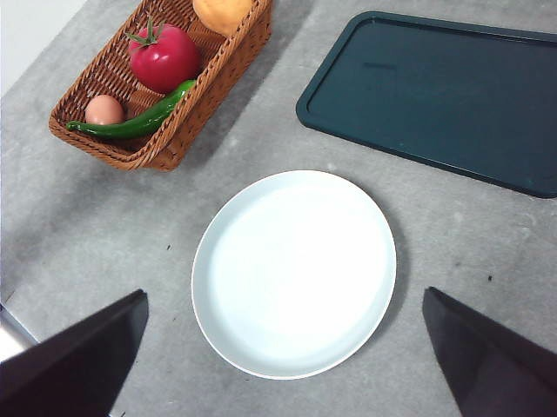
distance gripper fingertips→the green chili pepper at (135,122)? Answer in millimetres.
I estimate 403 mm.
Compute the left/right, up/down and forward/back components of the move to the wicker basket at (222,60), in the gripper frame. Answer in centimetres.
You'd move 6.8 cm to the left, 6.7 cm up and 35.1 cm forward.
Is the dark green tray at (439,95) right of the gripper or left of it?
I'd say right.
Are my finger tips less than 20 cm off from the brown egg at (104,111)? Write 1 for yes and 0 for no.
0
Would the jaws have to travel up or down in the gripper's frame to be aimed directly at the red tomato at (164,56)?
In the gripper frame, pointing straight at the red tomato at (164,56) requires the gripper to move up.
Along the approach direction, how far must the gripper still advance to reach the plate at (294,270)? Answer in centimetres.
Approximately 20.0 cm.
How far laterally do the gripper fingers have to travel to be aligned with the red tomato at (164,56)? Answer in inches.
5.5 in to the left.
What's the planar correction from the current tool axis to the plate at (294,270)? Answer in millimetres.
The alignment correction needed for the plate at (294,270) in gripper coordinates is 8 mm to the right and 107 mm down.
